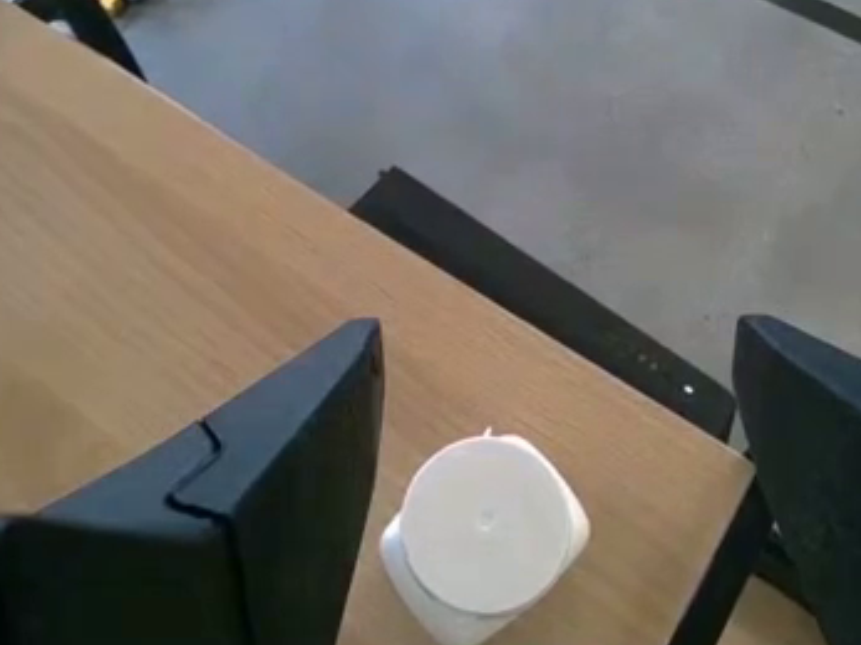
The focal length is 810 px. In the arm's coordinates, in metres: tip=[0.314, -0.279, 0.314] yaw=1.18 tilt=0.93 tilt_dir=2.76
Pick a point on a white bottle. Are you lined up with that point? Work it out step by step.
White bottle: pixel (485, 532)
Spot straight below the gripper: (545, 503)
Offset right in the picture ≈ -0.013 m
Offset up in the picture ≈ -0.007 m
Picture right, in the arm's axes = (cos(yaw), sin(yaw)) = (cos(1.18), sin(1.18)) = (0.381, 0.925)
Picture up, in the arm's axes = (-sin(yaw), cos(yaw)) = (-0.925, 0.381)
Move = offset right × picture right + offset up × picture up = -0.013 × (0.381, 0.925) + (-0.007) × (-0.925, 0.381) = (0.002, -0.015) m
New position = tip + move = (0.314, -0.279) + (0.002, -0.015) = (0.316, -0.294) m
Distance to move = √(0.002² + (-0.015)²) = 0.015 m
Lined up (within 0.02 m)? 0.015 < 0.02, so yes
